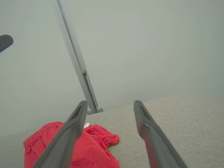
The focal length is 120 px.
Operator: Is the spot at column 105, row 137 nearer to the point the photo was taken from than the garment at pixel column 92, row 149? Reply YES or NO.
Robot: NO
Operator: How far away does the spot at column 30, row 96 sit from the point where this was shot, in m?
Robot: 0.71 m
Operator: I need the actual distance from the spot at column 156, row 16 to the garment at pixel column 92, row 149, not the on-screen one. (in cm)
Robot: 70 cm
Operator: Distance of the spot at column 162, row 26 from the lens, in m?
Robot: 0.65 m
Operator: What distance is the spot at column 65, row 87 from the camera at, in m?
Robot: 0.71 m
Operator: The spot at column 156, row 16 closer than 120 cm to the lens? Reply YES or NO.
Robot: YES
